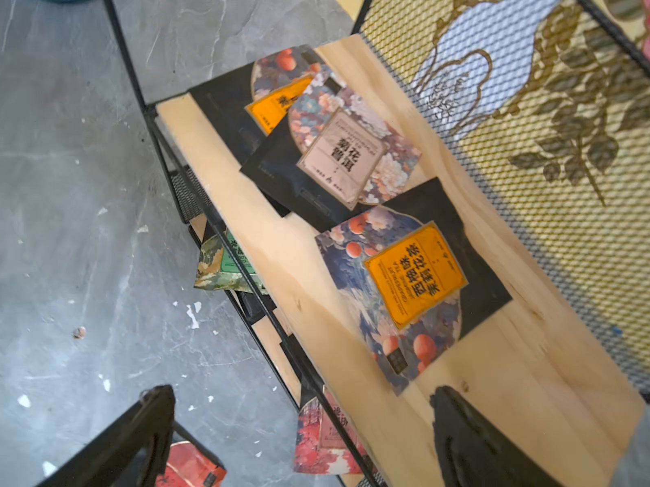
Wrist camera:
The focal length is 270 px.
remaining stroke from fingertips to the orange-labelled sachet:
6 centimetres.
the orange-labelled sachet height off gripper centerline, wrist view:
Up by 1 centimetre.
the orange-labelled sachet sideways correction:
Right by 6 centimetres.
